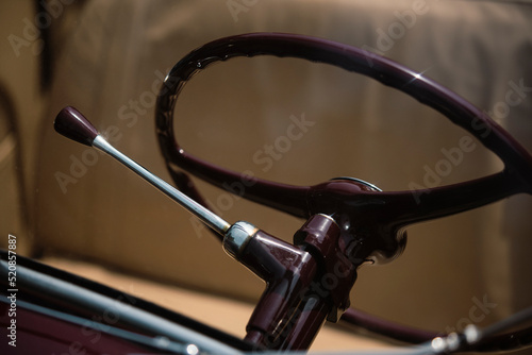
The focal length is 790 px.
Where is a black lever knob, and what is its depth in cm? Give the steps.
Position in the image: (75, 127)
Opposite edges: (57, 114), (94, 139)
Size in the image = √((94 - 57)² + (139 - 114)²) = 45 px
True size ≈ 4.6 cm
Depth = focal length × true size / size in the image = 790 × 4.6 / 45 = 80.8 cm
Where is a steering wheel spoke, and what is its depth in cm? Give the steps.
Position in the image: (447, 199)
Opposite edges: (382, 213), (520, 184)
Size in the image = √((520 - 382)² + (213 - 184)²) = 141 px
True size ≈ 13.8 cm
Depth = focal length × true size / size in the image = 790 × 13.8 / 141 = 77.3 cm
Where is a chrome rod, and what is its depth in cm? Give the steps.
Position in the image: (165, 188)
Opposite edges: (94, 139), (227, 231)
Size in the image = √((227 - 94)² + (231 - 139)²) = 162 px
True size ≈ 15.8 cm
Depth = focal length × true size / size in the image = 790 × 15.8 / 162 = 77.0 cm
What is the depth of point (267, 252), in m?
0.73
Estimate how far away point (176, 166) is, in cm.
98.0
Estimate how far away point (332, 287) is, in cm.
74.9
